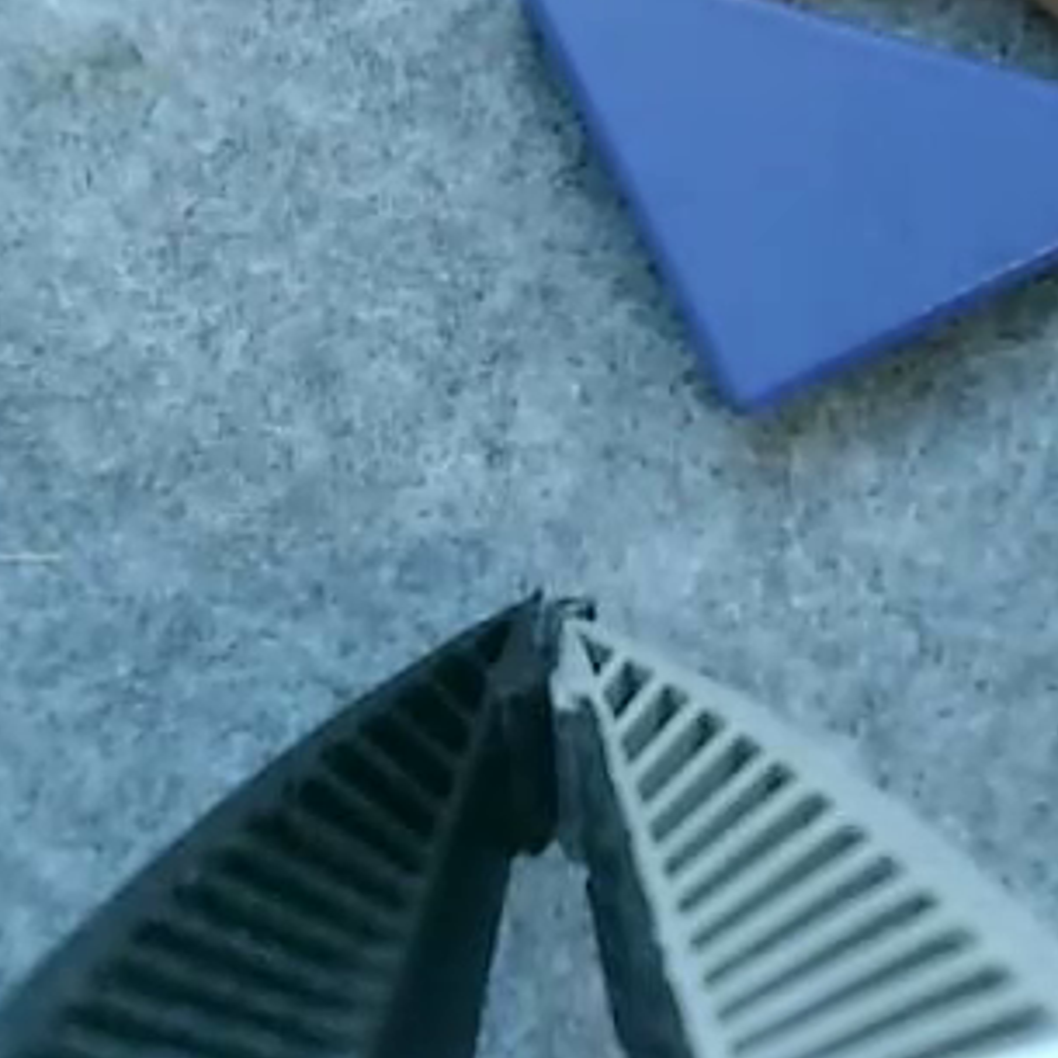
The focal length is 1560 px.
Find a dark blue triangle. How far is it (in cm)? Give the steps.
Position in the image: (868, 154)
Edges: (766, 404), (877, 32)
Span in pixels = √((877 − 766)² + (404 − 32)²) = 388 px
Physical span ≈ 3.1 cm
Distance = focal length × physical span ÷ span in pixels = 1560 × 3.1 ÷ 388 = 12.5 cm
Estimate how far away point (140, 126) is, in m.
0.143
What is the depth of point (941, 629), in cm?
13.1
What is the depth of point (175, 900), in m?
0.091
